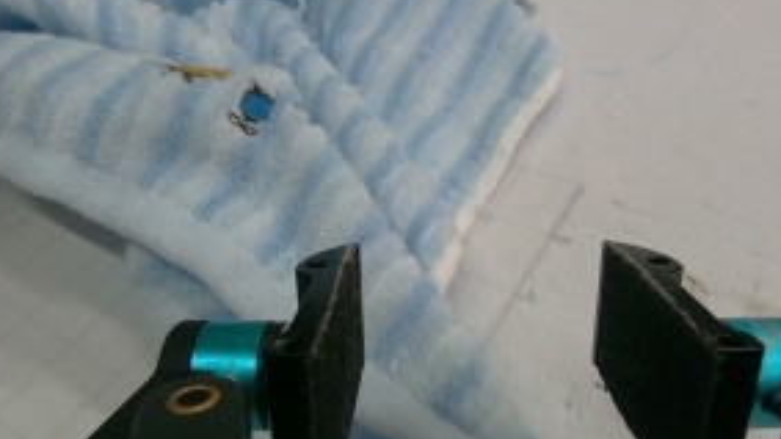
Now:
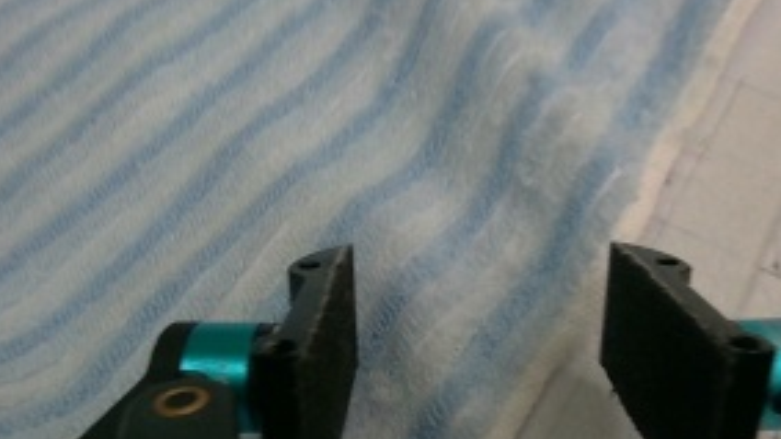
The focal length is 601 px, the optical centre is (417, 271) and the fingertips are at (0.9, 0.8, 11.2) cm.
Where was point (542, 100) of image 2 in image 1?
[383, 179]
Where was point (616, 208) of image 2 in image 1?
[432, 258]
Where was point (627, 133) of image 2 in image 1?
[440, 205]
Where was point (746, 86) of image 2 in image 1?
[527, 169]
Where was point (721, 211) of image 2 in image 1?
[494, 257]
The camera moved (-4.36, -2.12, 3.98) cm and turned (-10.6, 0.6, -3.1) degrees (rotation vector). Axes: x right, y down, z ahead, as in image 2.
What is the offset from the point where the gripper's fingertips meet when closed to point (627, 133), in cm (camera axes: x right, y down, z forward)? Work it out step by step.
Same point in image 1: (440, 205)
Lens distortion: small
Corrected for the turn = (440, 205) rotated by (10.6, -0.6, 3.1) degrees = (441, 90)
Shift in x = 441 - 627 = -186 px
Pixels from centre = 441 - 417 = 24 px
Depth = (focal length * move right - pixels from centre * move ahead) / shift = (601 * (-4.36) - 24 * 3.98) / (-186) = (-2620.36 - 95.52) / (-186) = -2715.88 / (-186) = 14.6 cm
Right of the camera = (x - centre x) * depth / focal length = (627 - 417) * 14.6 / 601 = 5.1 cm
Down from the camera = (y - centre y) * depth / focal length = (133 - 271) * 14.6 / 601 = -3.4 cm
Offset = (right, down, depth) - fingertips = (5.1, -3.4, 14.6) - (0.9, 0.8, 11.2) = (4.2, -4.2, 3.4) cm
If I closed now, would that point be between the fingertips? no
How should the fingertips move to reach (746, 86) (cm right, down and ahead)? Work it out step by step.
Same point in image 1: (527, 169)
Lens distortion: small
Corrected for the turn = (527, 169) rotated by (10.6, -0.6, 3.1) degrees = (535, 56)
Shift in x = 535 - 746 = -211 px
Pixels from centre = 535 - 417 = 118 px
Depth = (focal length * move right - pixels from centre * move ahead) / shift = (601 * (-4.36) - 118 * 3.98) / (-211) = (-2620.36 - 469.64) / (-211) = -3090 / (-211) = 14.6 cm
Right of the camera = (x - centre x) * depth / focal length = (746 - 417) * 14.6 / 601 = 8.0 cm
Down from the camera = (y - centre y) * depth / focal length = (86 - 271) * 14.6 / 601 = -4.5 cm
Offset = (right, down, depth) - fingertips = (8.0, -4.5, 14.6) - (0.9, 0.8, 11.2) = (7.1, -5.3, 3.4) cm
If I closed now, would that point be between the fingertips? no
